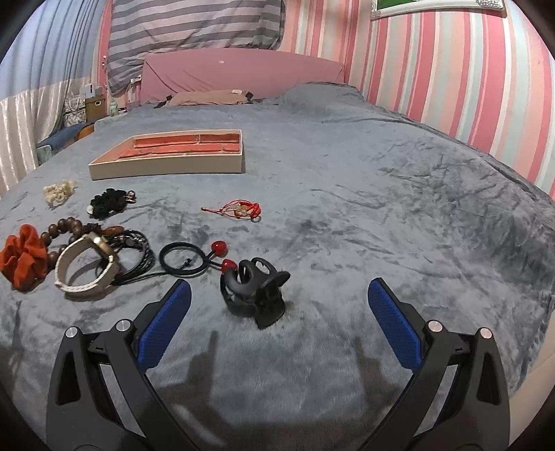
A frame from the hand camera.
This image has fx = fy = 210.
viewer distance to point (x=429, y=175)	15 in
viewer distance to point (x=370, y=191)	14 in
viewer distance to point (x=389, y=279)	8 in
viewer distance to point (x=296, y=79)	67 in
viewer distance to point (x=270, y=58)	62 in
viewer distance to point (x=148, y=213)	10 in
